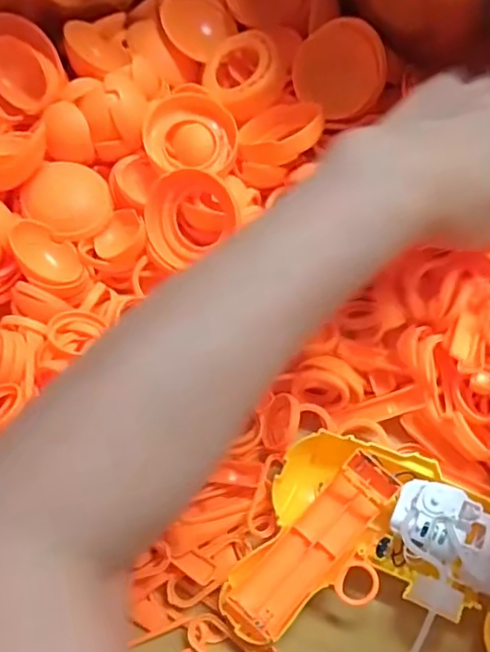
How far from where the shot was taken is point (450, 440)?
0.323m

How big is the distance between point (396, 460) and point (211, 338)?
14.9 centimetres

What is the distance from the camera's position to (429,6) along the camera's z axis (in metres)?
0.382

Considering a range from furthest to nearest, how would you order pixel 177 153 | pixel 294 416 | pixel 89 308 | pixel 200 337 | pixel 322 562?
pixel 177 153
pixel 89 308
pixel 294 416
pixel 322 562
pixel 200 337

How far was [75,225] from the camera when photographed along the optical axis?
1.324 feet

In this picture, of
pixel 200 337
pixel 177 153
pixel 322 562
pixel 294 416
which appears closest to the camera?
pixel 200 337

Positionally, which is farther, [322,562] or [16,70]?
[16,70]

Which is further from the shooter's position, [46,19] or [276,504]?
[46,19]

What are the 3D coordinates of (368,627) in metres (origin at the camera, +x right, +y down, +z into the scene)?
(0.069, 0.171, 0.299)

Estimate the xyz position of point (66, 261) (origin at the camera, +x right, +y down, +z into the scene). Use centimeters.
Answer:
(-10.7, -3.5, 39.2)

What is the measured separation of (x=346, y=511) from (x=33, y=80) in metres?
0.337

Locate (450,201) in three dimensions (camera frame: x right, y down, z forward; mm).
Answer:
(96, -56, 277)

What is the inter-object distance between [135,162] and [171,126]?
0.035 meters

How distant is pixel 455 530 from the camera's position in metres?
0.281

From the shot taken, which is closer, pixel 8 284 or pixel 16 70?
pixel 8 284

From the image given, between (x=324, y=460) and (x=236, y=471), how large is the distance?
0.175 feet

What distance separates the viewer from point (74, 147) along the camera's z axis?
419mm

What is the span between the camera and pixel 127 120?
15.98 inches

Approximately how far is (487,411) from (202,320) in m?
0.206

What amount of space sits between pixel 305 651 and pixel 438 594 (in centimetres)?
8.4

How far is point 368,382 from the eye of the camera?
1.147 feet

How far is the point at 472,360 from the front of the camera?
1.055 ft

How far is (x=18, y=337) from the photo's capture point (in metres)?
0.367
